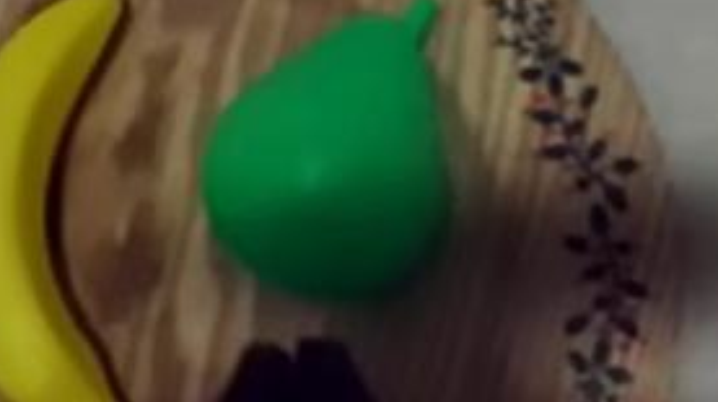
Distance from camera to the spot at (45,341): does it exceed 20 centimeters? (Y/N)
Y
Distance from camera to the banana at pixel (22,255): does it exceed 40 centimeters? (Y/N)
N
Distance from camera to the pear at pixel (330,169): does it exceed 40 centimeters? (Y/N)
N
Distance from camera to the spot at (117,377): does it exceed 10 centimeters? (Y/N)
Y
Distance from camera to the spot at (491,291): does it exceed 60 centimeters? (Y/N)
N
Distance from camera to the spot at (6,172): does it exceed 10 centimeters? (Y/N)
Y
